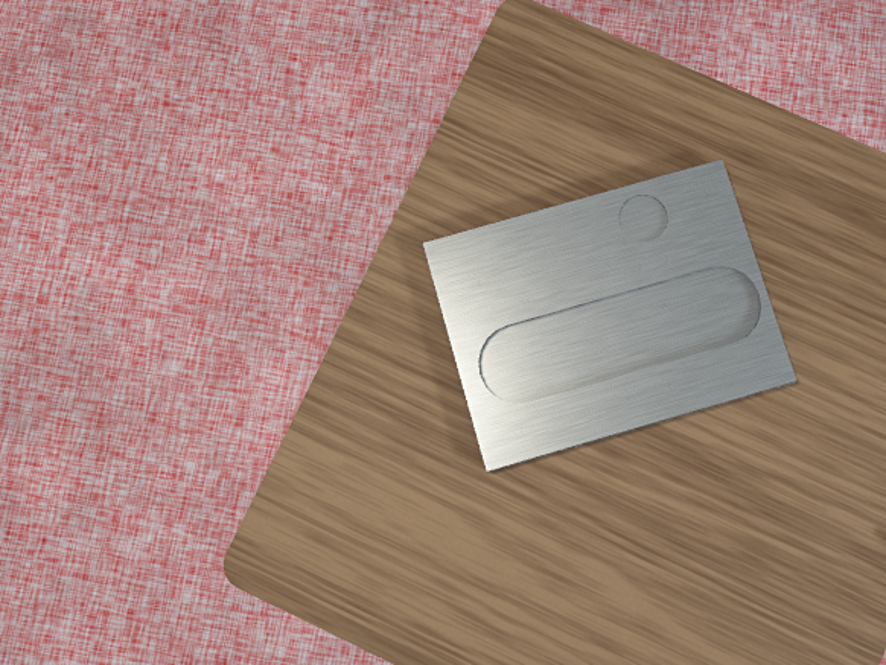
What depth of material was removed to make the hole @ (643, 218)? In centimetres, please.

0.3

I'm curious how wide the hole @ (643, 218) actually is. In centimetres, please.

3.2

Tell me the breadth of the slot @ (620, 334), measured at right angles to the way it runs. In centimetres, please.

5.1

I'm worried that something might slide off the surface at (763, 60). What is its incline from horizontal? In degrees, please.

0

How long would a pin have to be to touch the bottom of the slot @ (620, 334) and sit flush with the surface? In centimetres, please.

0.7

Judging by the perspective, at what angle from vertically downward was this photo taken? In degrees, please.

9

